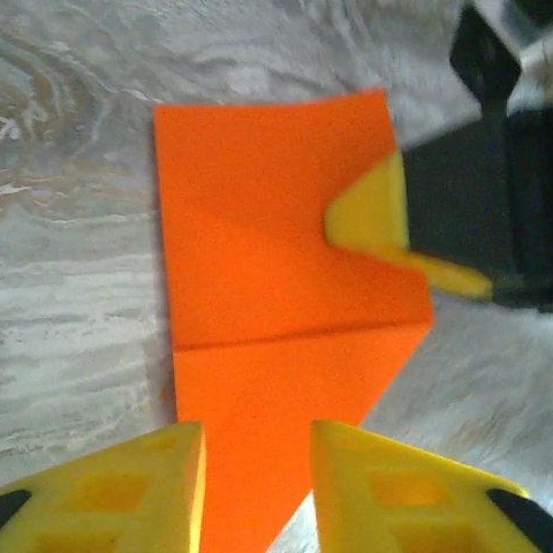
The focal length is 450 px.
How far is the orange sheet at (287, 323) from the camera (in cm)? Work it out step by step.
Real span ≈ 9.5 cm
Edges: (172, 333), (431, 311)
Apparent span = √((431 − 172)² + (333 − 311)²) = 260 px
Depth = focal length × real span ÷ apparent span = 450 × 9.5 ÷ 260 = 16.4 cm
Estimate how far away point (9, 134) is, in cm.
16.2
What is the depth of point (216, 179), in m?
0.183
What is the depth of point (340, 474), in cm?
6.8
